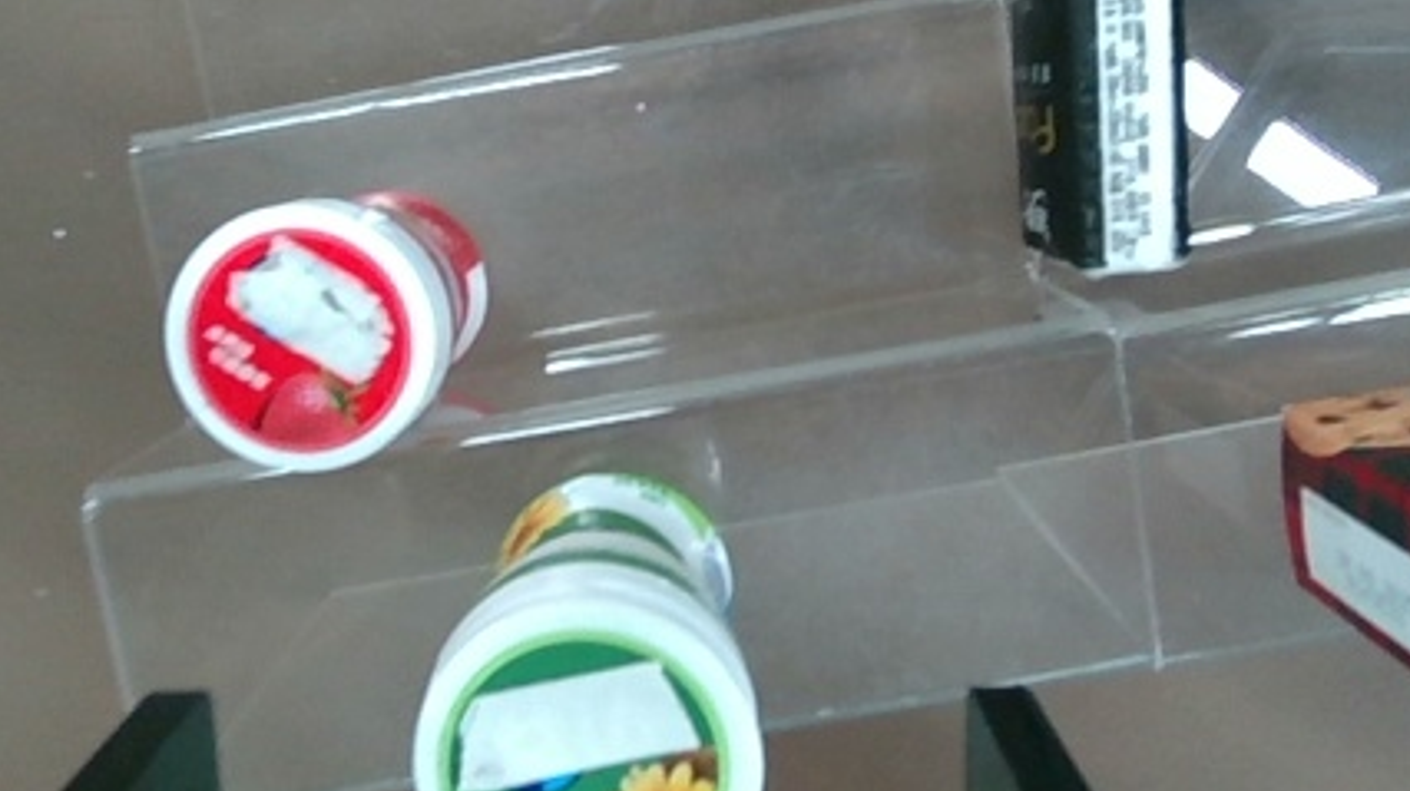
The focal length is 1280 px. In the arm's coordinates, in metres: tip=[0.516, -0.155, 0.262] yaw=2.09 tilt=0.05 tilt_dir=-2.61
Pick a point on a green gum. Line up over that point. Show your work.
Green gum: at (594, 739)
Where the gripper would land: (620, 565)
Error right in the image ~ -0.004 m
Error up in the image ~ -0.023 m
Image right, in the arm's axes = (cos(yaw), sin(yaw)) = (cos(2.09), sin(2.09)) = (-0.496, 0.868)
Image up, in the arm's axes = (-sin(yaw), cos(yaw)) = (-0.868, -0.496)
Move = error right * image right + error up * image up = -0.004 * (-0.496, 0.868) + (-0.023) * (-0.868, -0.496) = (0.022, 0.008) m
New position = tip + move = (0.516, -0.155) + (0.022, 0.008) = (0.538, -0.147) m
Length of the move = sqrt(0.022**2 + 0.008**2) = 0.023 m
Lined up already (within 0.02 m)? 0.023 >= 0.02, so no
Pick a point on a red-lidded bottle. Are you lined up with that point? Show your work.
Red-lidded bottle: at (316, 332)
Where the gripper would land: (620, 565)
Error right in the image ~ -0.063 m
Error up in the image ~ 0.033 m
Image right, in the arm's axes = (cos(yaw), sin(yaw)) = (cos(2.09), sin(2.09)) = (-0.496, 0.868)
Image up, in the arm's axes = (-sin(yaw), cos(yaw)) = (-0.868, -0.496)
Move = error right * image right + error up * image up = -0.063 * (-0.496, 0.868) + 0.033 * (-0.868, -0.496) = (0.003, -0.071) m
New position = tip + move = (0.516, -0.155) + (0.003, -0.071) = (0.519, -0.226) m
Length of the move = sqrt(0.003**2 + (-0.071)**2) = 0.071 m
Lined up (within 0.02 m)? 0.071 >= 0.02, so no
